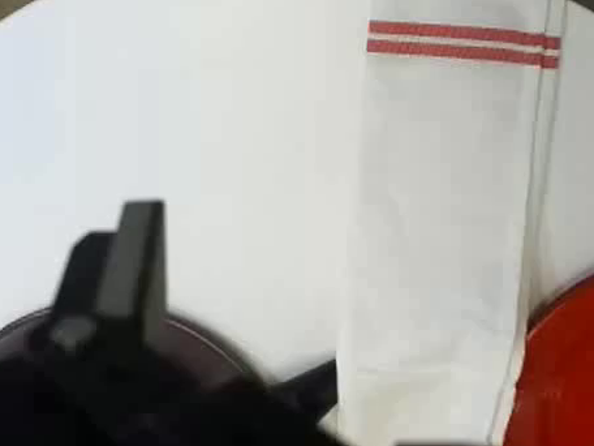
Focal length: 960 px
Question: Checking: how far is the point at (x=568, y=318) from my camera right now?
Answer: Depth: 75 centimetres.

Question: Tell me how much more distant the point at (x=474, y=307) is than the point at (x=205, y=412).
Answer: The gap is 66 centimetres.

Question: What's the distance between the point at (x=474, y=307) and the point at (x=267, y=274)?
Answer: Somewhere around 16 centimetres.

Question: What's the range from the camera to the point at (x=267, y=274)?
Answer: Estimated at 78 centimetres.

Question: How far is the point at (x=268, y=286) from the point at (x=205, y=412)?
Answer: It comes to 68 centimetres.

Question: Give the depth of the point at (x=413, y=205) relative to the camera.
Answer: 75 centimetres from the camera.

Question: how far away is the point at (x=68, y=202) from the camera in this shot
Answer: The point at (x=68, y=202) sits about 78 centimetres away.

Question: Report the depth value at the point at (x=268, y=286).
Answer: I'd estimate 78 centimetres.

